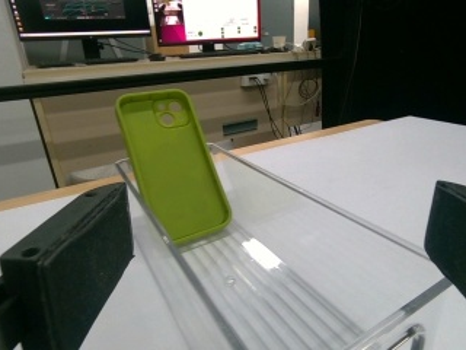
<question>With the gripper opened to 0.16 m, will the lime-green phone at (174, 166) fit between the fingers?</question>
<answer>Yes.</answer>
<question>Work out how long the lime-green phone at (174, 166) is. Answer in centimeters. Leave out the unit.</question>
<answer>15.4</answer>
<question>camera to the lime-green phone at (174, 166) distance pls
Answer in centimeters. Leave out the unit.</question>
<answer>30.6</answer>
